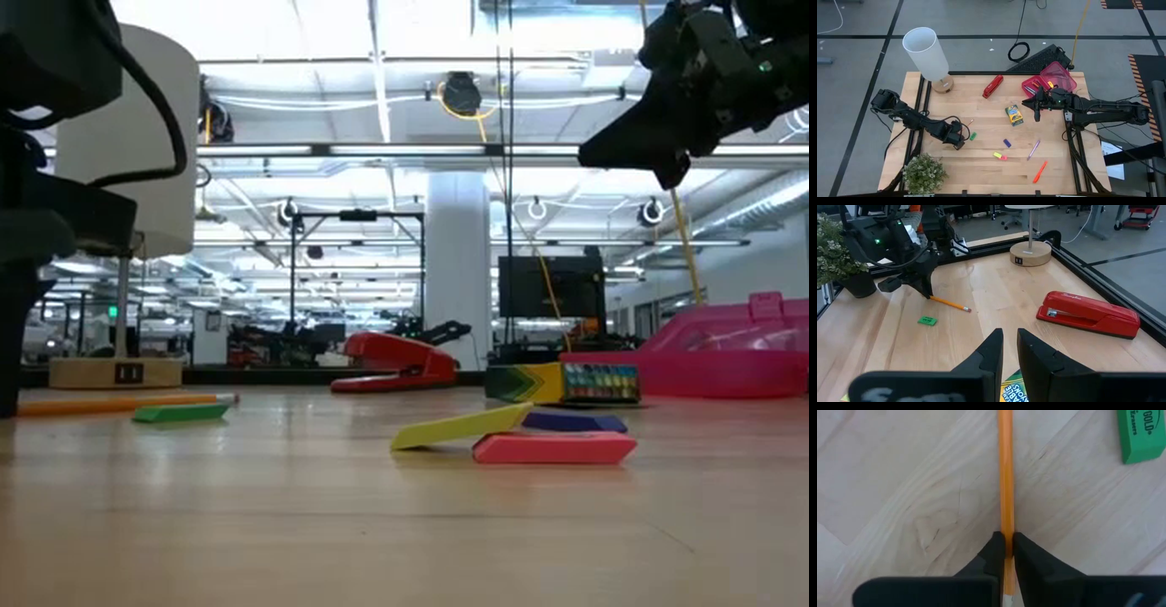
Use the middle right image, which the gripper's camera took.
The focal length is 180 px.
Would you say the red stapler at (1087,313) is wider than 0.1 m? Answer: no
Which is closer to the camera if you compare the pencil at (950,303) and the red stapler at (1087,313)? Answer: the red stapler
Next, the distance between the pencil at (950,303) and the red stapler at (1087,313). Give it in m. Round it. Answer: 0.32 m
